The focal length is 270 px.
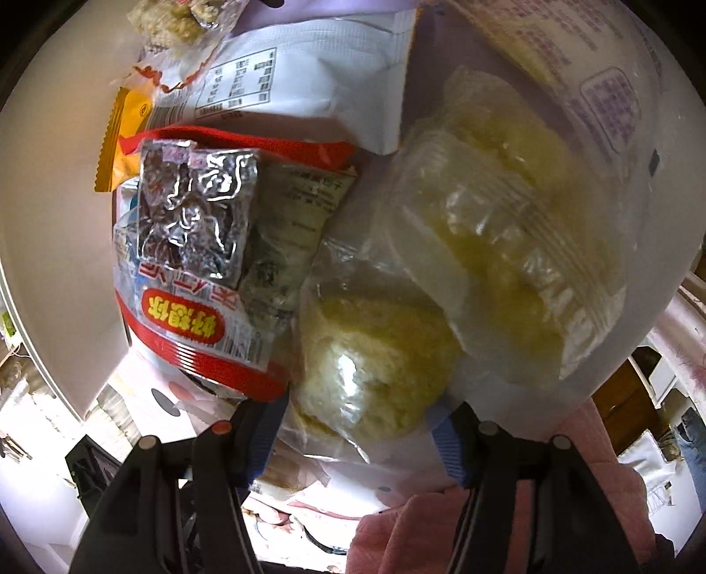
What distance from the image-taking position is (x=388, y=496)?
219 millimetres

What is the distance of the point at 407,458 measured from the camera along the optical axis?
0.554 ft

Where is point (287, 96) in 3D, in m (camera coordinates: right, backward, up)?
(-0.022, -0.069, 0.070)

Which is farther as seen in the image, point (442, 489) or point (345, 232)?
point (442, 489)

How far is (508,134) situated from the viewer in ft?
0.20

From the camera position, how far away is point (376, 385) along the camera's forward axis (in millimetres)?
86

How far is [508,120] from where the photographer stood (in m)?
0.06

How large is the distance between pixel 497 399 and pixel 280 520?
1.22 metres

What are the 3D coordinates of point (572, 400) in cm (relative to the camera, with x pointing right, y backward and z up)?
(13.0, -11.5, -5.8)

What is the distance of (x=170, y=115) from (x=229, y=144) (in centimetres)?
5.4

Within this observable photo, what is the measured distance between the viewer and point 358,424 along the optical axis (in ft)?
0.30

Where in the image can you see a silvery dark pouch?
(194,212)

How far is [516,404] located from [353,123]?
15.3cm

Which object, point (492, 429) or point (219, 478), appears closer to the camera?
point (219, 478)

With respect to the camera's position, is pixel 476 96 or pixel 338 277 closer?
pixel 476 96

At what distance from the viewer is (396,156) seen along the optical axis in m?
0.08

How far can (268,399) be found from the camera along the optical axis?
9.5 cm

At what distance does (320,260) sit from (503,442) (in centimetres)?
8.9
